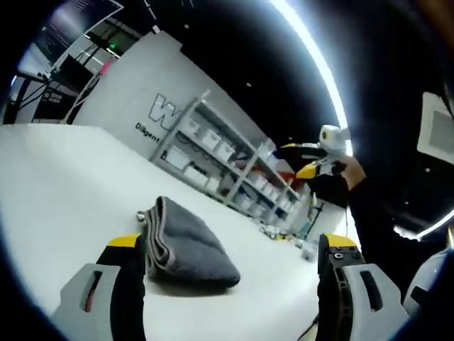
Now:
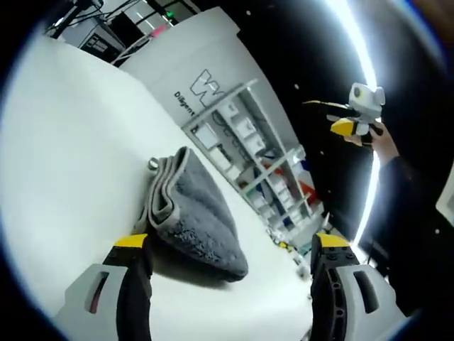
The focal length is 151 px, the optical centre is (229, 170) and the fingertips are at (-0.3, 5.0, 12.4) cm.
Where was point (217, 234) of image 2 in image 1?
[206, 257]
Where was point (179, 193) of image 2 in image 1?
[168, 237]
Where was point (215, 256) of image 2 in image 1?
[209, 273]
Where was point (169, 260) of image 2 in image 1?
[170, 283]
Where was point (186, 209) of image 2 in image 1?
[177, 247]
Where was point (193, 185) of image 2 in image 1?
[176, 226]
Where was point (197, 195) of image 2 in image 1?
[182, 232]
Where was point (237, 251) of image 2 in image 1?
[226, 263]
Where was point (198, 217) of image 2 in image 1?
[187, 249]
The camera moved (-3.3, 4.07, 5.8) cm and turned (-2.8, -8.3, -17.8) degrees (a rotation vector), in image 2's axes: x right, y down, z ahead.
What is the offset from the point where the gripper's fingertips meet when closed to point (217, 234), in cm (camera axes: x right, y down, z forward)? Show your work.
Match in image 1: (206, 257)
Lens distortion: too large to triangulate
Depth by eye ~ 17.6 cm
Right of the camera ~ -1.5 cm
Down from the camera ~ 8.0 cm
From the fingertips = (right, down, depth) - fingertips = (-1.5, 8.0, 17.6) - (-0.3, 5.0, 12.4) = (-1.2, 3.0, 5.2) cm
If I closed now, would that point be between the fingertips? no
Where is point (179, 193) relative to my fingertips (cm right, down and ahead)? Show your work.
Match in image 1: (168, 237)
Lens distortion: too large to triangulate
Depth by eye ~ 18.7 cm
Right of the camera ~ -6.6 cm
Down from the camera ~ 3.0 cm
From the fingertips = (right, down, depth) - fingertips = (-6.6, 3.0, 18.7) - (-0.3, 5.0, 12.4) = (-6.3, -2.0, 6.3) cm
If I closed now, would that point be between the fingertips? no
